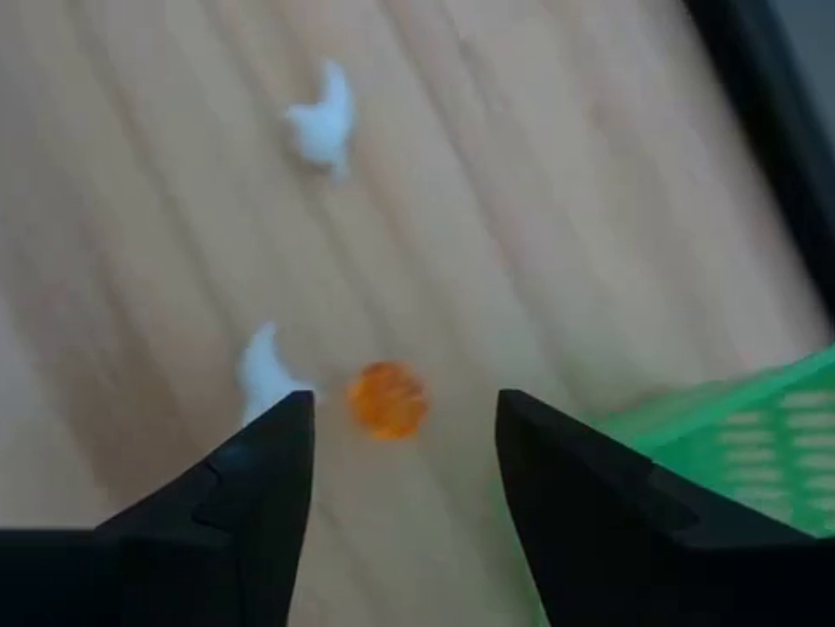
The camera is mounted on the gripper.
fingertip distance (the white ghost near (322,121)): 10.4 centimetres
offset from gripper axis to the green basket near (783,436): right by 12.3 centimetres; down by 4.0 centimetres
the green basket near (783,436) along-axis offset from the fingertips: 5.3 centimetres
